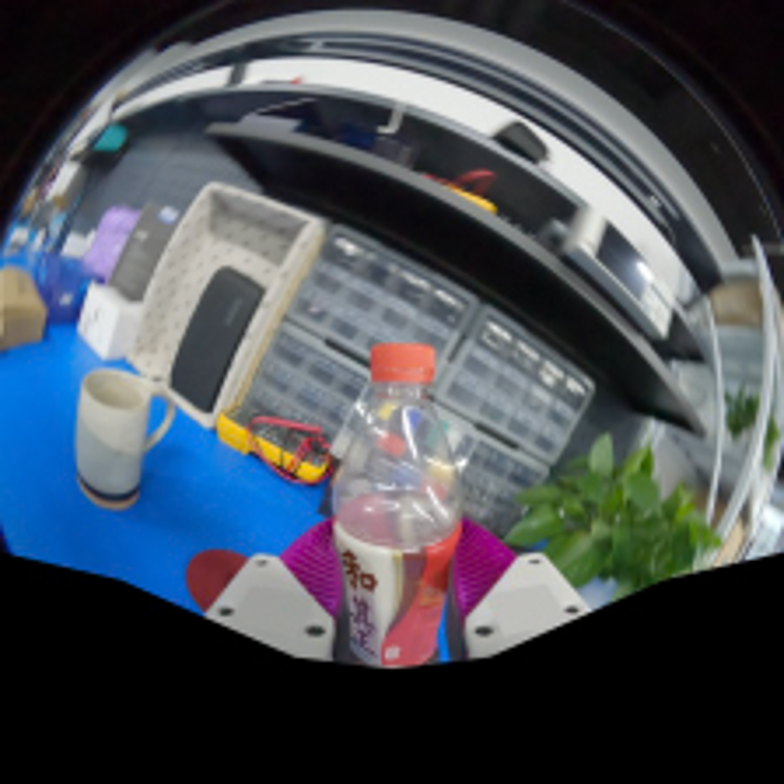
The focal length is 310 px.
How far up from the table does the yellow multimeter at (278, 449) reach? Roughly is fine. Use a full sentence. As it sits, the yellow multimeter at (278, 449) is 4 centimeters tall.
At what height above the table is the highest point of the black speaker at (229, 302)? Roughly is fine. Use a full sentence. The top of the black speaker at (229, 302) is 22 centimeters above the table.
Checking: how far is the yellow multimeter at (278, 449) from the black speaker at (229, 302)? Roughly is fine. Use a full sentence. Measured point to point, the yellow multimeter at (278, 449) and the black speaker at (229, 302) are 22 centimeters apart.
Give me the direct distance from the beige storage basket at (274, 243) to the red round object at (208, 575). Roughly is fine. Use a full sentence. The vector from the beige storage basket at (274, 243) to the red round object at (208, 575) has a length of 49 centimeters.
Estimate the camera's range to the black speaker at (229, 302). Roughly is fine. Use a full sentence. In this image, the depth of the black speaker at (229, 302) is roughly 38 centimeters.
